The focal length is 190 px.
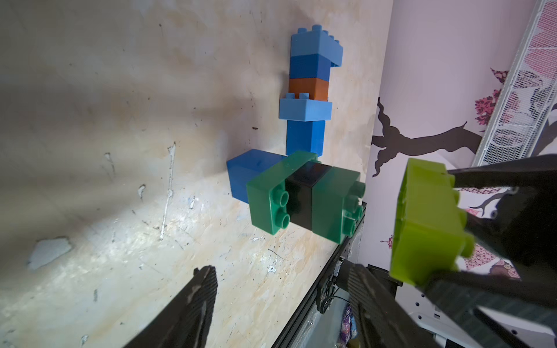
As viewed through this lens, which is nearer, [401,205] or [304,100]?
[401,205]

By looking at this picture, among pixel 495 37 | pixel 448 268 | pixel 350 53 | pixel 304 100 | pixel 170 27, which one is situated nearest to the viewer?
pixel 448 268

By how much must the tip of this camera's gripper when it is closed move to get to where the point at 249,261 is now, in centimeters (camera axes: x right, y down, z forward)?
(-3.3, 4.2, 10.9)

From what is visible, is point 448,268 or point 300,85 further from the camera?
point 300,85

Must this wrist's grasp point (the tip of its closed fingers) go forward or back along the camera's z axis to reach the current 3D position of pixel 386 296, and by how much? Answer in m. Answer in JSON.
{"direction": "back", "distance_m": 0.023}

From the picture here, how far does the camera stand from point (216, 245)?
162mm

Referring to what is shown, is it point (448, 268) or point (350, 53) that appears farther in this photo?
point (350, 53)

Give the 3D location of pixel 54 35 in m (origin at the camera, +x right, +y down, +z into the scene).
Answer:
(-0.087, -0.047, 0.074)

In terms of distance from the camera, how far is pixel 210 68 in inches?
5.09

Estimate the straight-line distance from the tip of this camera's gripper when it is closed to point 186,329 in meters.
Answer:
0.04

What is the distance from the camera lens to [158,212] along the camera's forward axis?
0.12 metres

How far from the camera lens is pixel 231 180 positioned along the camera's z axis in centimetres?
16.0

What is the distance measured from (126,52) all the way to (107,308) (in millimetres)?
126

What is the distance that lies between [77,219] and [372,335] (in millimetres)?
137

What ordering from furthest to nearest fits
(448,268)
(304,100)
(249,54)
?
(304,100) > (249,54) > (448,268)

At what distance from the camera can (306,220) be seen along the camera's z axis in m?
0.12

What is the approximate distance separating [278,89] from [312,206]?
0.12m

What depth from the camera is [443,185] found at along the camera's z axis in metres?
0.10

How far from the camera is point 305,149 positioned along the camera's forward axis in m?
0.21

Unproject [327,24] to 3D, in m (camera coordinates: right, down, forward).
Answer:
(0.061, -0.173, 0.252)

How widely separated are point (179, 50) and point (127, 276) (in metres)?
0.12

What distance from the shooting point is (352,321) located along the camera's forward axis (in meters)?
0.76

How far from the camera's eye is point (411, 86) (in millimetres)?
580

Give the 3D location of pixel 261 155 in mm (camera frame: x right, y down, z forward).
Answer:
(-16, -10, 165)

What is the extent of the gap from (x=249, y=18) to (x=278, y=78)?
2.07 inches

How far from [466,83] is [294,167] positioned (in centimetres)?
64.2

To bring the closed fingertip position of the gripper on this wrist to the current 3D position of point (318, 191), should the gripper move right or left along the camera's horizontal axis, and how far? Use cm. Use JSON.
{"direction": "right", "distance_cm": 2.2}
